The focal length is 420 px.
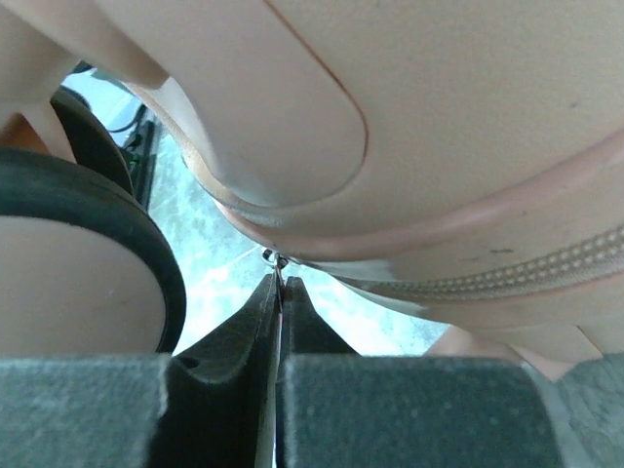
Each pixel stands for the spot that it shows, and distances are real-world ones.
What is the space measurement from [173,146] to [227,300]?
28.6 centimetres

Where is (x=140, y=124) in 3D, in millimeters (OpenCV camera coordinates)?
(-251, -161, 610)

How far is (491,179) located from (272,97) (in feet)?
0.11

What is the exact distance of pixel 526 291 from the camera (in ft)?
0.28

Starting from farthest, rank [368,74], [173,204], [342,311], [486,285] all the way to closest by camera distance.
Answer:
[173,204] → [342,311] → [486,285] → [368,74]

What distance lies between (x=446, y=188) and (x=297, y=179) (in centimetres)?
2.3

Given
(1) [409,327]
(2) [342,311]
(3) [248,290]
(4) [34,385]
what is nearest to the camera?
(4) [34,385]

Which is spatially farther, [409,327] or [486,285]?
[409,327]

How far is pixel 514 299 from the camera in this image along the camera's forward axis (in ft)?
0.29

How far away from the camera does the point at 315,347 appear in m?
0.08

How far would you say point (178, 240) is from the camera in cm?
40.7

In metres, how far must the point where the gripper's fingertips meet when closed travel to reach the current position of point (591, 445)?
0.12

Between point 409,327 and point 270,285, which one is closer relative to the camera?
point 270,285

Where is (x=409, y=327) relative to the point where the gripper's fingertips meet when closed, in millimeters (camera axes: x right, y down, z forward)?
(58, 29, 65)

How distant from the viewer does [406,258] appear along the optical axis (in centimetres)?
7.9

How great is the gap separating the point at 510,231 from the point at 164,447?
0.192ft

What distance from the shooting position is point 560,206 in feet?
0.21

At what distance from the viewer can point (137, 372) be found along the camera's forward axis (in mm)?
32

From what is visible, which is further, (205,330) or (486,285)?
(205,330)

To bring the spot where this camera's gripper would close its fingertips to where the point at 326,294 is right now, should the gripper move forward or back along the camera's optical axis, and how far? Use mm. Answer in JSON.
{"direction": "forward", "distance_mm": 108}

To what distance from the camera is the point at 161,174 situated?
51.2cm

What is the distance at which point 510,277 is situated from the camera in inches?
3.13

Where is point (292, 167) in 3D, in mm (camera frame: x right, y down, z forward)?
(-3, -10, 66)

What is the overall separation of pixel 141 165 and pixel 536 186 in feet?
1.81

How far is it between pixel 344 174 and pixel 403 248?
0.02 m

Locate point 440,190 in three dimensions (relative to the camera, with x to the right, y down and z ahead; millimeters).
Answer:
(20, -7, 66)

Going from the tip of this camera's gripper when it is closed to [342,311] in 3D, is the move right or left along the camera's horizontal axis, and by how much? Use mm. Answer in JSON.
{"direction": "right", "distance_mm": 27}
